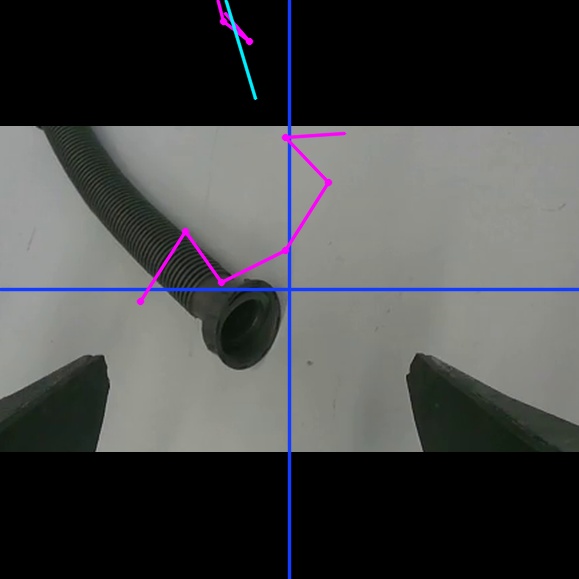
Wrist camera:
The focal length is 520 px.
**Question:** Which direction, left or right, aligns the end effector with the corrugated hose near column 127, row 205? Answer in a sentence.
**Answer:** Horizontally, the corrugated hose near column 127, row 205 is offset from the gripper to the left.

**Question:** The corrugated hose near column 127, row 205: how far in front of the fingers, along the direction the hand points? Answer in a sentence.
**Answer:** Depth-wise, along the approach, the corrugated hose near column 127, row 205 lies in front of the fingers by 28.3 centimeters.

